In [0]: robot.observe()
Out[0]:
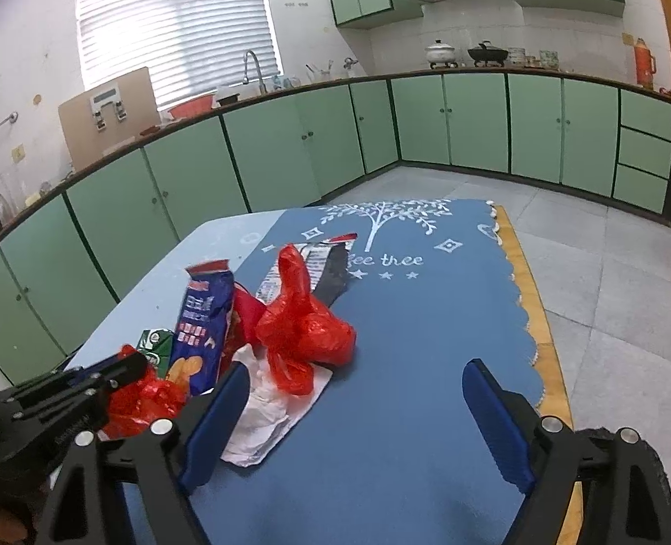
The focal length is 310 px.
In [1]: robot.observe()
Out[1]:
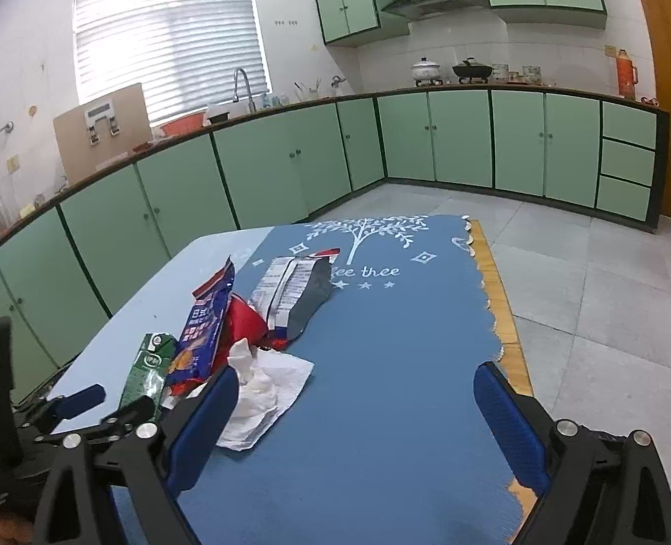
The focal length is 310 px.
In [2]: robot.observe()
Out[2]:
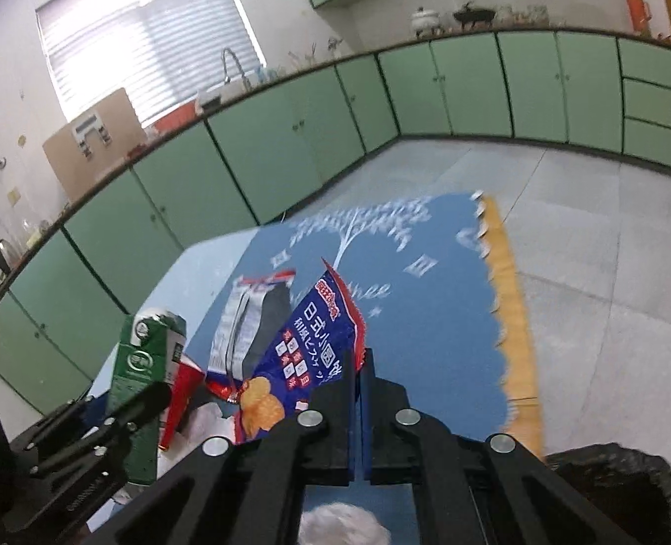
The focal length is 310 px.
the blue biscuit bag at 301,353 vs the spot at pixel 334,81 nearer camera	blue biscuit bag at 301,353
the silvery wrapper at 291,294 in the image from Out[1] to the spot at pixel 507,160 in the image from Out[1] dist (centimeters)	194.8
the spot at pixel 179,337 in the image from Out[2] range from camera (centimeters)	17.9
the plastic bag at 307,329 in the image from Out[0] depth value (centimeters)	20.8
